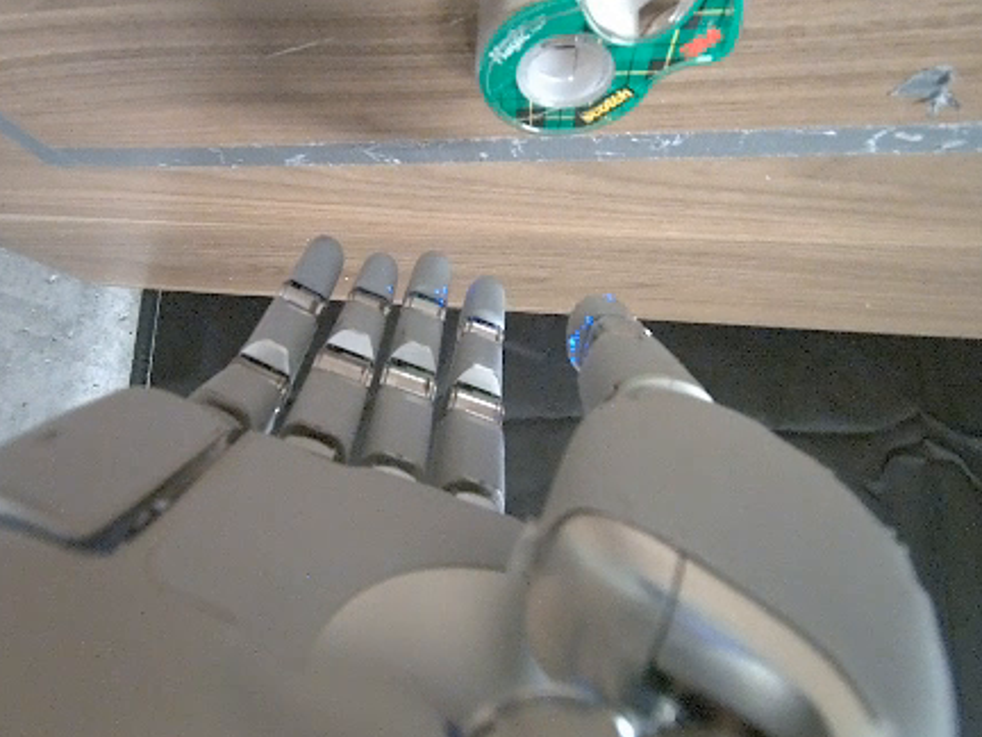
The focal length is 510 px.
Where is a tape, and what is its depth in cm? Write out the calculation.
Pixel: (610, 5)
Edges: (480, 31), (737, 31)
Apparent size = 737 - 480 = 257 px
Physical size ≈ 7.0 cm
Distance from the camera = focal length · physical size / apparent size = 510 · 7.0 / 257 = 13.9 cm
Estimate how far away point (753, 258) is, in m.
0.314
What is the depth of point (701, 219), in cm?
27.6
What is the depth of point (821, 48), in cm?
16.5
